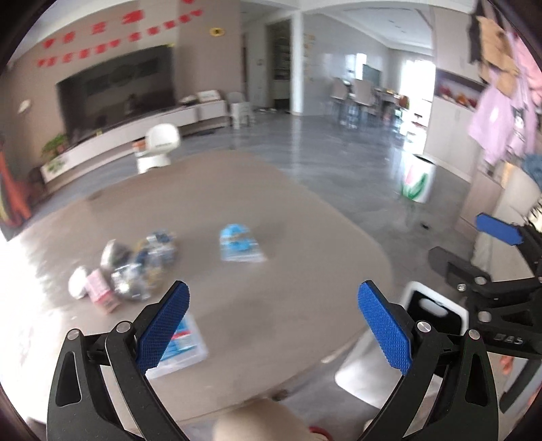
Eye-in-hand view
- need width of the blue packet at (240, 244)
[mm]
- ~57 millimeters
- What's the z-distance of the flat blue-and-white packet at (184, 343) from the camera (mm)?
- ~191 millimeters
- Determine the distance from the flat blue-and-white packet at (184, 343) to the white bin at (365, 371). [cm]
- ~38.7 centimeters
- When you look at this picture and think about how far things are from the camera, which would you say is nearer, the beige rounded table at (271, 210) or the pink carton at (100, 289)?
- the pink carton
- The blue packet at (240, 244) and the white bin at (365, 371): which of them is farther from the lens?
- the white bin
